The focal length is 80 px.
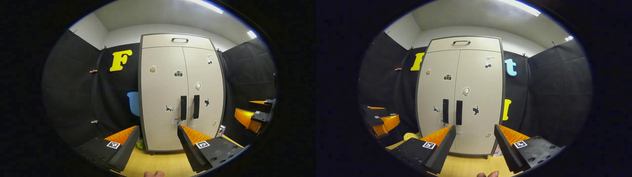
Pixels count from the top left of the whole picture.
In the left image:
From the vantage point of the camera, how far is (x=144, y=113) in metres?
0.419

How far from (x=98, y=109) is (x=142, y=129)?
0.697 m

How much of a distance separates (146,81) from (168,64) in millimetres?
166

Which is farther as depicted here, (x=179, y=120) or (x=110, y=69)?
(x=110, y=69)

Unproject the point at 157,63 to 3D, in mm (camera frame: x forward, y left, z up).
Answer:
(424, 0, 172)

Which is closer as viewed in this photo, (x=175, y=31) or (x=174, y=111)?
(x=174, y=111)

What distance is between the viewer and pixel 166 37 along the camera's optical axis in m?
0.431

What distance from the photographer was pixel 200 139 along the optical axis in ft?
0.244

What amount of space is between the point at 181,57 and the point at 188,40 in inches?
7.80

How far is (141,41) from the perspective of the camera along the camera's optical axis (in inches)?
17.40

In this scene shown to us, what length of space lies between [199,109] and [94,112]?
106.5 cm

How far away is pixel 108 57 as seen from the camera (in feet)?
2.699

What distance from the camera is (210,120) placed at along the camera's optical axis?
39.2 cm

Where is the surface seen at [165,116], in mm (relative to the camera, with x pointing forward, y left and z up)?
(414, -46, -162)

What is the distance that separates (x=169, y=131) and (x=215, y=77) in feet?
1.570

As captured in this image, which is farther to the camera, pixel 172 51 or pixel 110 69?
pixel 110 69

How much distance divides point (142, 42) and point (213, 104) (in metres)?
0.653

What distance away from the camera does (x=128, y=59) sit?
32.70 inches

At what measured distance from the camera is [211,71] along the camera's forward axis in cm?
40.1

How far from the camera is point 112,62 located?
82.1 centimetres

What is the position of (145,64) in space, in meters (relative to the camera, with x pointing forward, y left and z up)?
(0.427, 0.068, 0.169)
